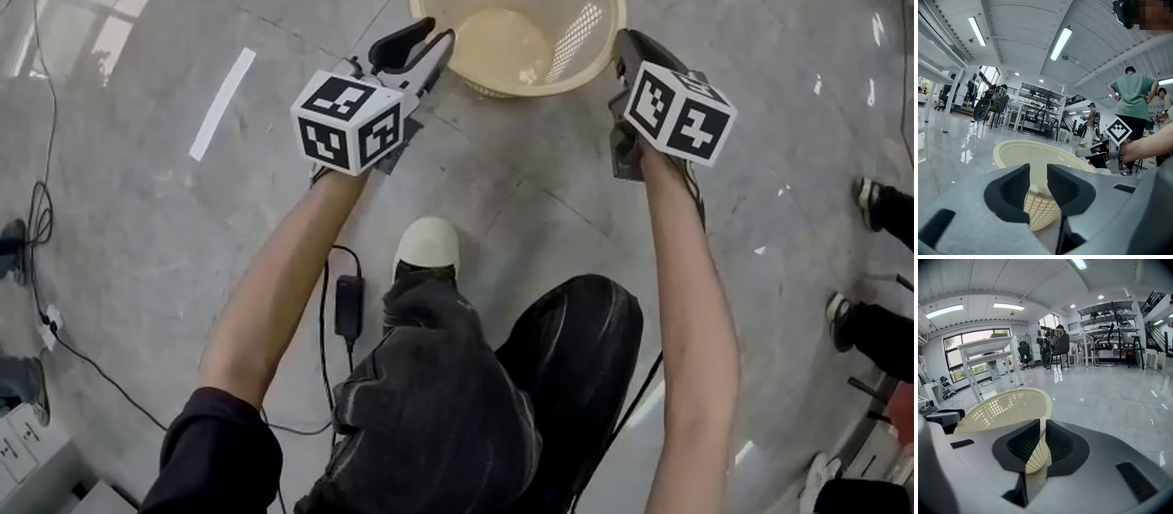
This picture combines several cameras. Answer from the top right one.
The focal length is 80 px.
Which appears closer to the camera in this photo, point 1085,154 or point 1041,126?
point 1085,154

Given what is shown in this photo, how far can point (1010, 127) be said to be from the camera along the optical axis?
252.3cm

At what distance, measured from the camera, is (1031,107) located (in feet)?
10.020

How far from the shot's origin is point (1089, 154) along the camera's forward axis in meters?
0.243

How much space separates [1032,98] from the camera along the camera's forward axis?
329.8 cm

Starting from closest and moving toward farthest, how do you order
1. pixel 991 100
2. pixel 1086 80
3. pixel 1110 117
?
pixel 991 100 < pixel 1086 80 < pixel 1110 117

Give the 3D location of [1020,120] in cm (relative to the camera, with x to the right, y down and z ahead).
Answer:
(-94.3, -25.1, 280.4)

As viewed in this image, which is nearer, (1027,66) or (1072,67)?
(1072,67)

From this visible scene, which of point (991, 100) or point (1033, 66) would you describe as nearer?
point (991, 100)

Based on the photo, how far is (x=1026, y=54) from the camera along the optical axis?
229.5 centimetres

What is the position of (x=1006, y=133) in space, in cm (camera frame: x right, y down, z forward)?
(-84.5, 12.8, 158.1)

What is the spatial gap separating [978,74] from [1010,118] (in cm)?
434.4

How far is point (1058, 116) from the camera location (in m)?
3.679

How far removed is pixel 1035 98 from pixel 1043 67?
1.520 meters

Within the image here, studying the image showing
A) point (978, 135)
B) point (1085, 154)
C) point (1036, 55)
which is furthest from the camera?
point (1036, 55)

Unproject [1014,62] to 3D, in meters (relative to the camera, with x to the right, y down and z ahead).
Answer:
(-1.384, -3.070, 2.867)

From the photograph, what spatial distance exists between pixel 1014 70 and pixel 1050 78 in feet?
5.905

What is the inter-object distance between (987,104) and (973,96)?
397.1cm

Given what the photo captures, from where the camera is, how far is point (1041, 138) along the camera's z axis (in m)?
2.230

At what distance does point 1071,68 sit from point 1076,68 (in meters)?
0.212

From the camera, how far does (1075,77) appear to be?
10.557 feet

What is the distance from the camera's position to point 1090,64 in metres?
2.148

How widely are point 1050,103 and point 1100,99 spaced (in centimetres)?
363.0
